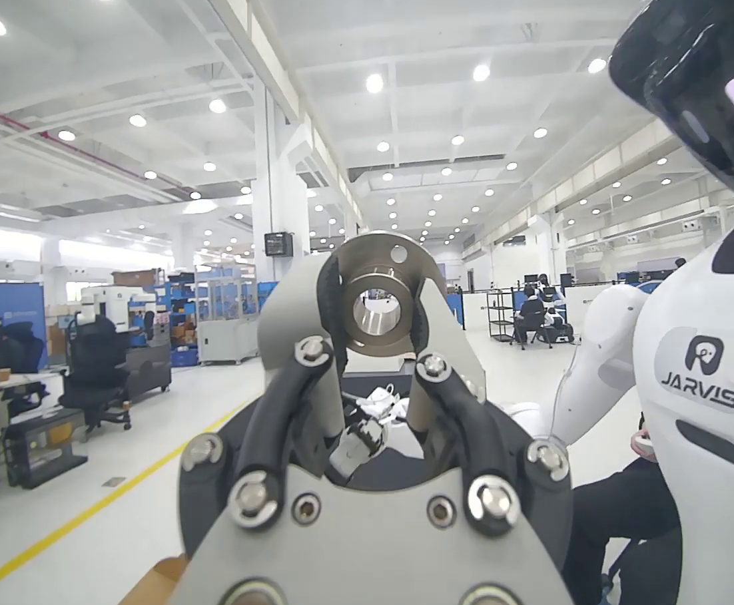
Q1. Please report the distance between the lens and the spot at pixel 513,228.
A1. The distance between the lens and the spot at pixel 513,228 is 7.69 m.

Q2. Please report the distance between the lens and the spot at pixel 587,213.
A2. The distance between the lens and the spot at pixel 587,213 is 7.35 m.

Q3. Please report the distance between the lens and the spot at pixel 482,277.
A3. The distance between the lens and the spot at pixel 482,277 is 7.62 m.

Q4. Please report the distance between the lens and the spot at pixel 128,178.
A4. The distance between the lens and the spot at pixel 128,178 is 6.65 m.

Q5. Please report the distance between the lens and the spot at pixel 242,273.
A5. The distance between the lens and the spot at pixel 242,273 is 6.78 m.

